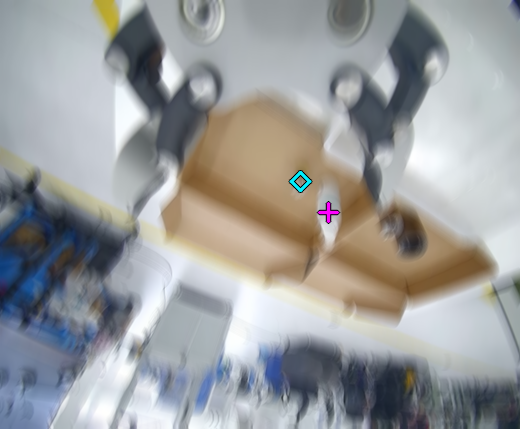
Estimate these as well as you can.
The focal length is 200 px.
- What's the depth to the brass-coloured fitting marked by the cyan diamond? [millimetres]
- roughly 338 mm
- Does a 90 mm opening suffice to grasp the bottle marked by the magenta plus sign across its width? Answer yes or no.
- yes
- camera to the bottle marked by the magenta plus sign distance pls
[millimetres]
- roughly 318 mm
